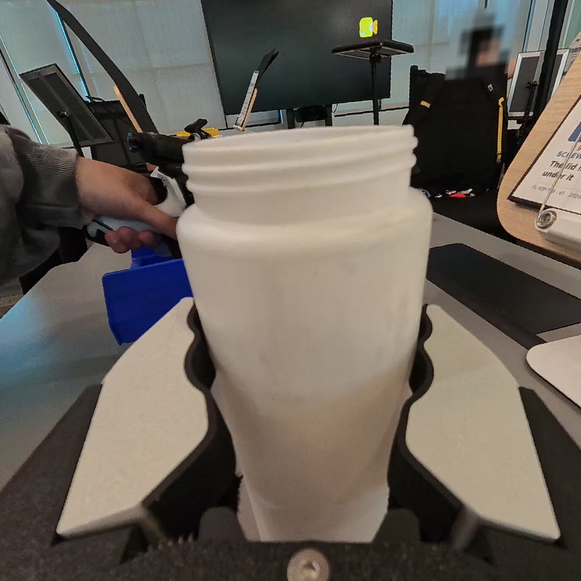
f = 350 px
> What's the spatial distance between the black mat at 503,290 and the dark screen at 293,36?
around 3.780m
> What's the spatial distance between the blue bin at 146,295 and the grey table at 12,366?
around 0.193m
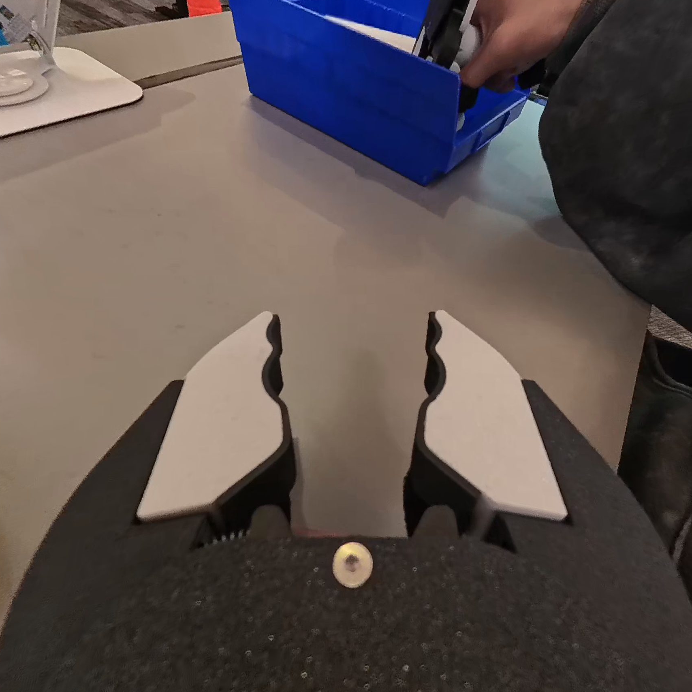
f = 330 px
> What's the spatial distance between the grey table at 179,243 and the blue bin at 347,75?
around 0.226m
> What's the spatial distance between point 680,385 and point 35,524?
around 0.464m
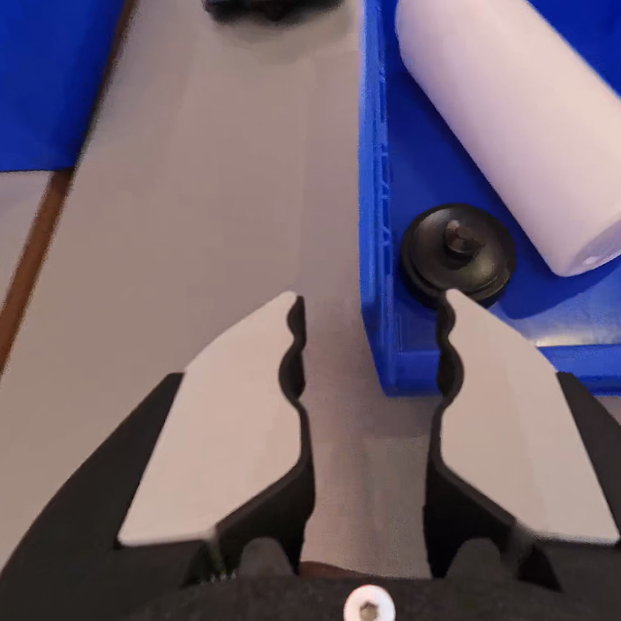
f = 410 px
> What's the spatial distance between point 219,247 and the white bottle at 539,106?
around 0.197m
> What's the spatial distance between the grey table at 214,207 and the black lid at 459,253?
around 0.165m
